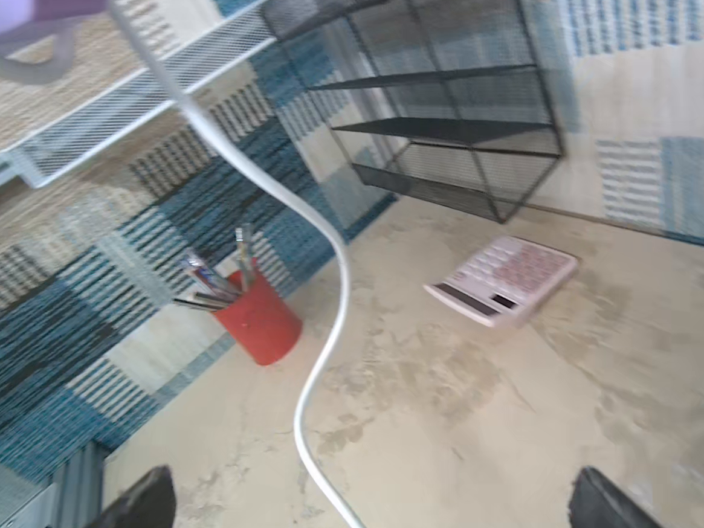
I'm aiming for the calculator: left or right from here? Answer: Going by the photo, right.
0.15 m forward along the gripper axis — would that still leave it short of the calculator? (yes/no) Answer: Yes
